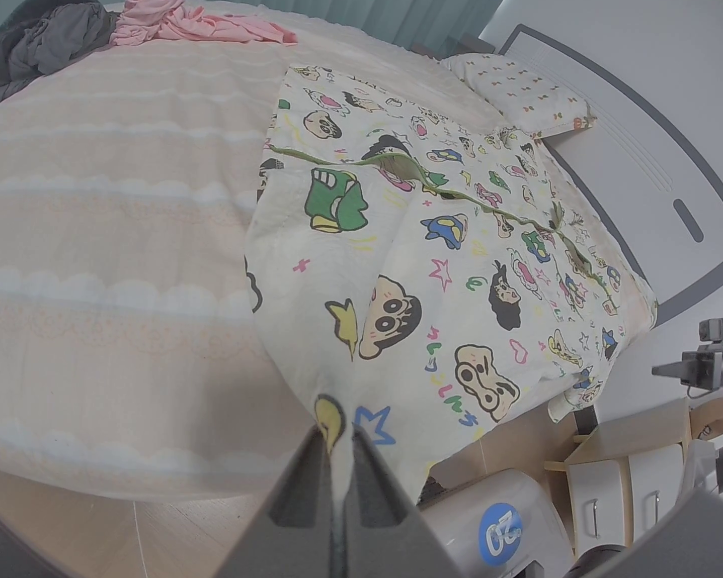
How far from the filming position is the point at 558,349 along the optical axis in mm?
194

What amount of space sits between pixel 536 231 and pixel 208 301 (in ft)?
1.286

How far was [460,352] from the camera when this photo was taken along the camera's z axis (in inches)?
5.47

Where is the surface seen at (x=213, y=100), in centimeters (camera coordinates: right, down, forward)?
(-14.5, -19.2, 20.1)

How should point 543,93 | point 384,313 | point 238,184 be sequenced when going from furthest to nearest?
point 543,93 → point 238,184 → point 384,313

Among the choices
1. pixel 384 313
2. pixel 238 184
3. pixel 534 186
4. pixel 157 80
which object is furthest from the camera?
pixel 534 186

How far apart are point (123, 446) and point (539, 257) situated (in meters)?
0.377

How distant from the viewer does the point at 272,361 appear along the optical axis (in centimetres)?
11.6

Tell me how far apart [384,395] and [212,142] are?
0.215 metres

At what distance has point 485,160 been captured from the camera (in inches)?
15.03

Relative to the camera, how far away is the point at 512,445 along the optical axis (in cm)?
65.5

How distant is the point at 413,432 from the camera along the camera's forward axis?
0.107 meters

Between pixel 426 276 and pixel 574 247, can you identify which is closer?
pixel 426 276

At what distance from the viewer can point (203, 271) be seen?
120mm

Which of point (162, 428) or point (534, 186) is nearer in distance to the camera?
point (162, 428)

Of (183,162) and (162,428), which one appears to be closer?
(162,428)

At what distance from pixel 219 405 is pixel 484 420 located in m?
0.123

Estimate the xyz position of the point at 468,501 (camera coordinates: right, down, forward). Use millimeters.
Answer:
(162, 307, 301)

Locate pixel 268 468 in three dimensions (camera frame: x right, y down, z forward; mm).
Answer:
(-41, 82, 99)

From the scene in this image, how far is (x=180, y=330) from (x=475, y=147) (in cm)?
47.3

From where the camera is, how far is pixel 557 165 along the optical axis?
31.67 inches

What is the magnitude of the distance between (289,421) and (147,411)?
0.210ft

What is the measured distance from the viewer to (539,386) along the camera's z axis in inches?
8.01
